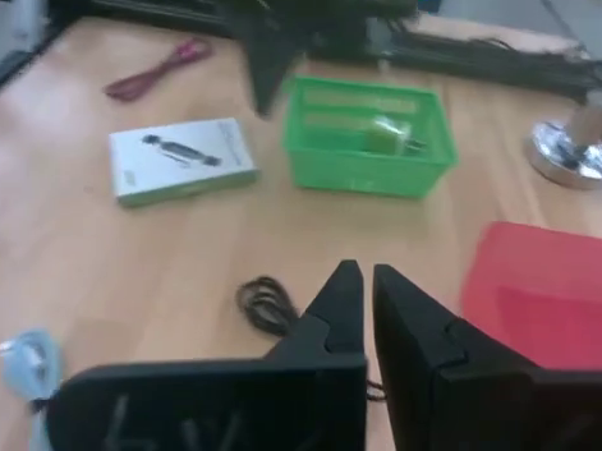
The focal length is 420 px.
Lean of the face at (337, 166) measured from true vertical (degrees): 10 deg
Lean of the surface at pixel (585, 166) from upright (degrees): 77 deg
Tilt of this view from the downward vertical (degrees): 40 deg
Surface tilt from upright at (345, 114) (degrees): 11 deg
